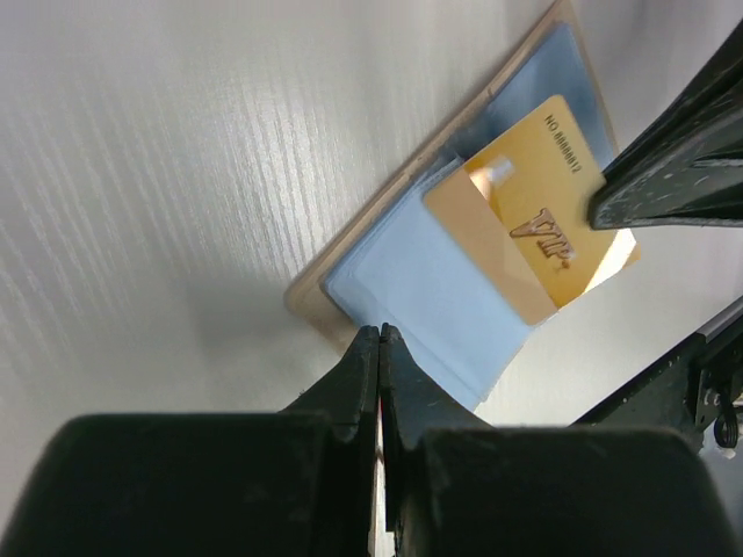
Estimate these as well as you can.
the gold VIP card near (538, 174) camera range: 15.8 cm
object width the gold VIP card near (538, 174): 3.9 cm
